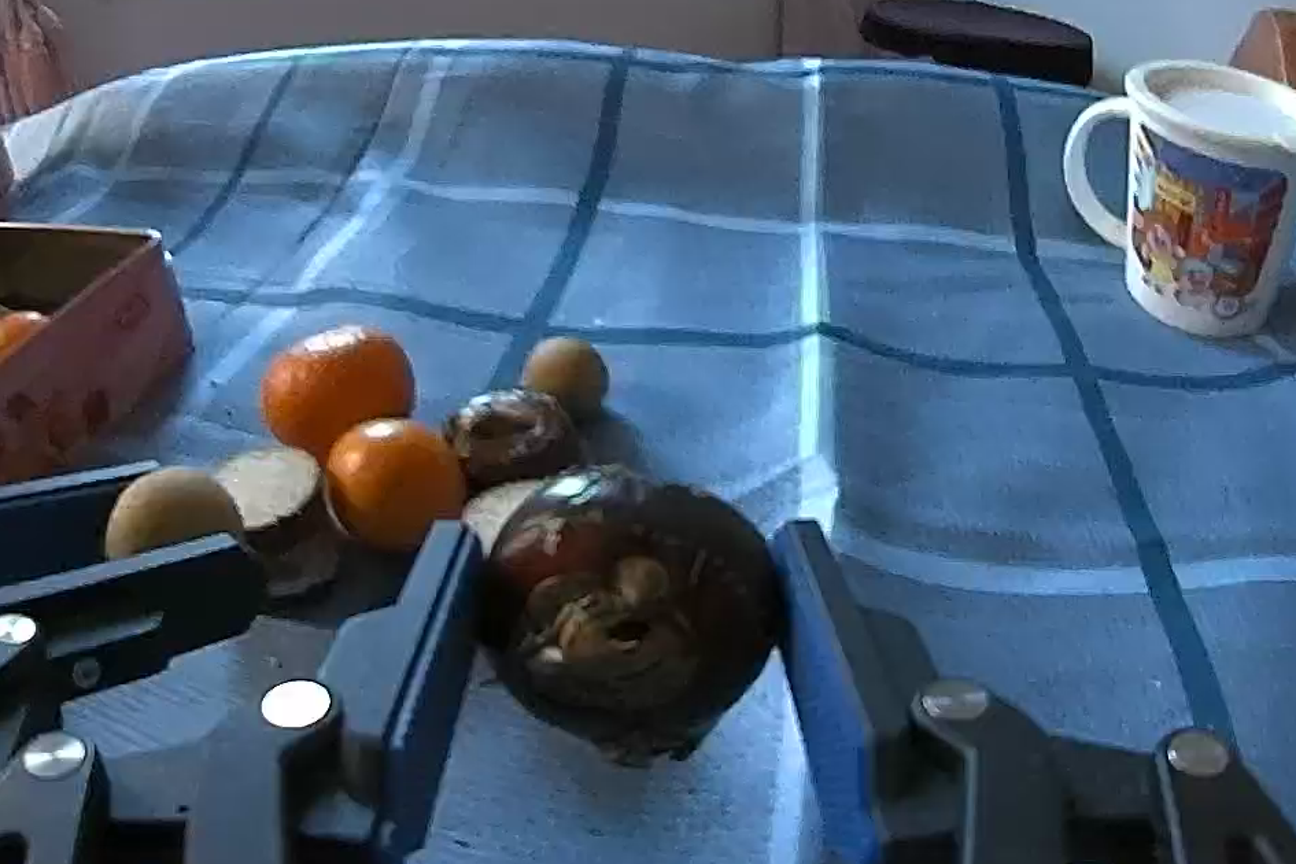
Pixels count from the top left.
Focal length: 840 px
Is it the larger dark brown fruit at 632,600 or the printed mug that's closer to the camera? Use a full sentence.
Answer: Between the larger dark brown fruit at 632,600 and the printed mug, the one closer to the camera is the larger dark brown fruit.
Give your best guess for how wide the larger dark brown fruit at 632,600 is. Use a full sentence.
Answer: The width across the larger dark brown fruit at 632,600 works out to 3.9 cm.
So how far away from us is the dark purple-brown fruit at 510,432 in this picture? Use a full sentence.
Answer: Relative to the camera, the dark purple-brown fruit at 510,432 sits at a depth of 22.2 cm.
